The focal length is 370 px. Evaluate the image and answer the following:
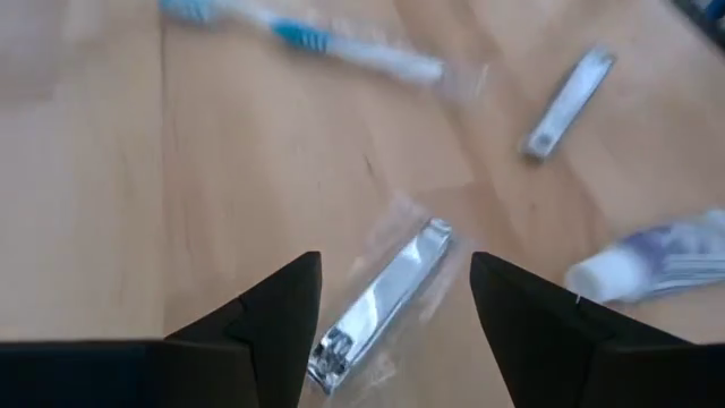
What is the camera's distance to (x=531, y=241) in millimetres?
154

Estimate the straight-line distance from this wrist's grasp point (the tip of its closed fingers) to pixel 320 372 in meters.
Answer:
0.040

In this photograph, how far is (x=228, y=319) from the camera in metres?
0.067

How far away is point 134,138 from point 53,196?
37 millimetres

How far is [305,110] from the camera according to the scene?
0.580 ft

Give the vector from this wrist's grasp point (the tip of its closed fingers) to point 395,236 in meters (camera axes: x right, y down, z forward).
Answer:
(0.002, -0.007, 0.040)

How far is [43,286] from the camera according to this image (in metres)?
0.127

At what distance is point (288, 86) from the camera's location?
18.3 cm

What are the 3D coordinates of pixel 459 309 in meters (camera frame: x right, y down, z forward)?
(0.035, 0.038, 0.137)

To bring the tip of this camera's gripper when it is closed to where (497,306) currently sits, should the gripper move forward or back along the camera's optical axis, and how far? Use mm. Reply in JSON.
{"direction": "back", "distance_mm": 20}

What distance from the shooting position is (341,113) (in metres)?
0.178

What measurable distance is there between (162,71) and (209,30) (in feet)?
0.124

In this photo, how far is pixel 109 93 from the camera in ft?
0.559

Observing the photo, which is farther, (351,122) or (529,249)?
(351,122)

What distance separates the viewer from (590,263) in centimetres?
13.4

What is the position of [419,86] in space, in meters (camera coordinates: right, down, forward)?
(0.028, -0.064, 0.193)

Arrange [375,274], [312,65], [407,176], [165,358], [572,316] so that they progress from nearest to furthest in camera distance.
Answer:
[165,358]
[572,316]
[375,274]
[407,176]
[312,65]

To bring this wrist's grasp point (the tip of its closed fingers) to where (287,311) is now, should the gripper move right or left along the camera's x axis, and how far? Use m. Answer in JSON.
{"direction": "left", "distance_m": 0.026}

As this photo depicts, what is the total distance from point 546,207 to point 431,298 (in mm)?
70

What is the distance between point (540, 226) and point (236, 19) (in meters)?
0.192

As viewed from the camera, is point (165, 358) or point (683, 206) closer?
point (165, 358)

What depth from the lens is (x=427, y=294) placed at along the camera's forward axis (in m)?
0.139

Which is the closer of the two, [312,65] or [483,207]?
[483,207]

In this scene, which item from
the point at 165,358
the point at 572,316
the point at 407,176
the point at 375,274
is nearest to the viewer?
the point at 165,358

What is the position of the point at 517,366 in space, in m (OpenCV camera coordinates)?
(0.034, 0.036, 0.082)

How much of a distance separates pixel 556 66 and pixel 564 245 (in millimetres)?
117

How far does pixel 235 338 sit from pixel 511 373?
0.063 metres
